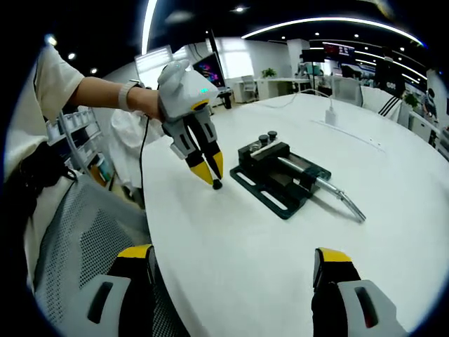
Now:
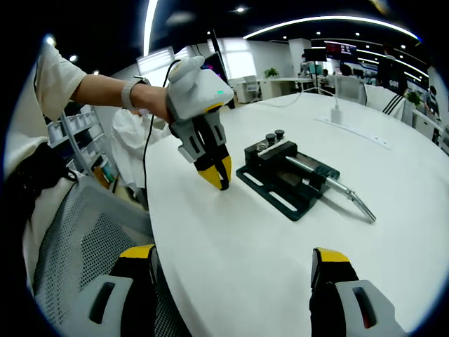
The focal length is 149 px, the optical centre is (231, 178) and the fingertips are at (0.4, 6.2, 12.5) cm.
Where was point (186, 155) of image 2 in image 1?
[177, 152]
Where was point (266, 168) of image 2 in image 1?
[259, 168]
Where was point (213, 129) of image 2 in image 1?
[204, 127]
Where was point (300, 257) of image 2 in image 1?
[292, 255]
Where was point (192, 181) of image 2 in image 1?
[186, 179]
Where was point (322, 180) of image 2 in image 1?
[312, 180]
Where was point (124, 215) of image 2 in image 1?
[121, 213]
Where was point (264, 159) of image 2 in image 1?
[257, 159]
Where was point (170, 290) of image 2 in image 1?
[167, 288]
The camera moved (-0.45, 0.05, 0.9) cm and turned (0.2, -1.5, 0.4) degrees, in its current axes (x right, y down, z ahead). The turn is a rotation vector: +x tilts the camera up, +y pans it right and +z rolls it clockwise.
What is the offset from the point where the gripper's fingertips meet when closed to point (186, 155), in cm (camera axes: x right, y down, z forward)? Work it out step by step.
Same point in image 1: (177, 152)
Lens distortion: small
Corrected for the turn = (177, 152) rotated by (-0.2, 1.5, -0.4) degrees = (181, 153)
Shift in x = 181 - 186 = -5 px, too small to triangulate
Estimated depth ~ 20.8 cm
Right of the camera ~ -6.6 cm
Down from the camera ~ -3.4 cm
From the fingertips = (right, down, depth) - fingertips = (-6.6, -3.4, 20.8) - (0.4, 6.2, 12.5) = (-7.0, -9.6, 8.3) cm
Between the fingers? no
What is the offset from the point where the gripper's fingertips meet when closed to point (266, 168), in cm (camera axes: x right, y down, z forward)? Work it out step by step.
Same point in image 1: (259, 168)
Lens distortion: small
Corrected for the turn = (259, 168) rotated by (-0.2, 1.5, -0.4) degrees = (263, 168)
Shift in x = 263 - 266 = -3 px, too small to triangulate
Estimated depth ~ 23.3 cm
Right of the camera ~ 5.7 cm
Down from the camera ~ -1.7 cm
From the fingertips = (right, down, depth) - fingertips = (5.7, -1.7, 23.3) - (0.4, 6.2, 12.5) = (5.3, -7.9, 10.8) cm
Between the fingers? no
